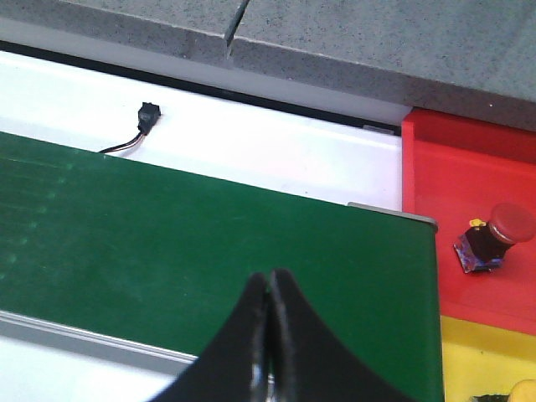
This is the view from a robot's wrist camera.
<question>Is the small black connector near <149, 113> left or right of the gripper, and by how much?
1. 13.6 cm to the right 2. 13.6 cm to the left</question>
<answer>2</answer>
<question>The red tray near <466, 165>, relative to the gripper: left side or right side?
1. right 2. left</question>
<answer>1</answer>
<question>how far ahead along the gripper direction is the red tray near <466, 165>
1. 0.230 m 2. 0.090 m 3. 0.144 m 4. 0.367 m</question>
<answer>4</answer>
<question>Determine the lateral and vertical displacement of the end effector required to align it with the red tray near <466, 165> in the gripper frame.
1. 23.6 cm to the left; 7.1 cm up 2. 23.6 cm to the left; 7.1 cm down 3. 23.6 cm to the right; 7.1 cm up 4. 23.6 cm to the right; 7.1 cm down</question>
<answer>4</answer>
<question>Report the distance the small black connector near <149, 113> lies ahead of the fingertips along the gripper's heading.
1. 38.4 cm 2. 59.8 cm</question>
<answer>1</answer>
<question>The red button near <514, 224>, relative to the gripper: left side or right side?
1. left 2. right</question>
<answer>2</answer>
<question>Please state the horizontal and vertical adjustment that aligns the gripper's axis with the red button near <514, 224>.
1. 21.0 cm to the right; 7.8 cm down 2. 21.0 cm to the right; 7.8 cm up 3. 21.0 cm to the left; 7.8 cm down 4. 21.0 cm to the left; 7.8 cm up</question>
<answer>1</answer>
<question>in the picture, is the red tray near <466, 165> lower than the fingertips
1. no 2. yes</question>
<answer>1</answer>
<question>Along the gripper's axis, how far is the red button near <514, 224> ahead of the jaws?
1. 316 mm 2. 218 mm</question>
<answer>2</answer>
